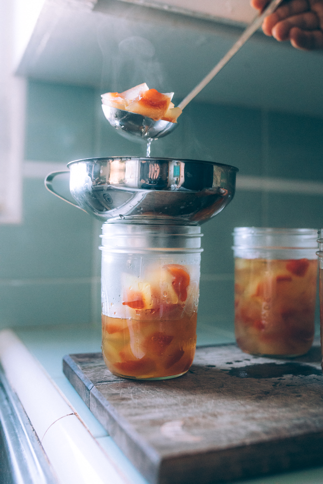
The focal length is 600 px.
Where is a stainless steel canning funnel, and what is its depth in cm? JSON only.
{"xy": [149, 188], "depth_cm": 46.0}
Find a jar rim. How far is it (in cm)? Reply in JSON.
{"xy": [274, 231], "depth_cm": 57.6}
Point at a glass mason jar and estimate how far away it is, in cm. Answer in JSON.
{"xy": [149, 299], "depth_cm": 48.7}
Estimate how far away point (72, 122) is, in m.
0.78
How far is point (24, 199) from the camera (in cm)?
75.3
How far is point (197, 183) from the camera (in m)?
0.47
